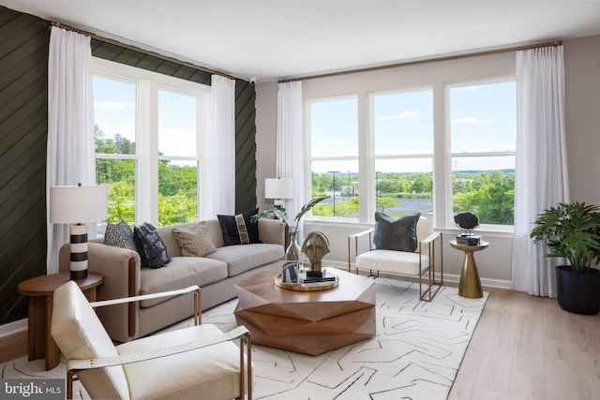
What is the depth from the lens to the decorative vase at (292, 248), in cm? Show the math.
Opposite edges: (293, 232), (292, 261)
Actual size parallel to the image plane: about 24.3 cm
Size in the image = sqrt((293 - 292)^2 + (261 - 232)^2) = 29 px
Focal length: about 380 px
Distance from the camera = focal length * actual size / size in the image = 380 * 24.3 / 29 = 318.4 cm
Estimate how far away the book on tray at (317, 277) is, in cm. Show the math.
Opposite edges: (298, 278), (336, 278)
Actual size parallel to the image plane: about 31.1 cm
Size in the image = 336 - 298 = 38 px
Distance from the camera = focal length * actual size / size in the image = 380 * 31.1 / 38 = 311.0 cm
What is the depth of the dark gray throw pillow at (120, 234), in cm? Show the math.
Opposite edges: (103, 237), (133, 237)
Actual size parallel to the image plane: about 26.4 cm
Size in the image = 133 - 103 = 30 px
Distance from the camera = focal length * actual size / size in the image = 380 * 26.4 / 30 = 334.4 cm
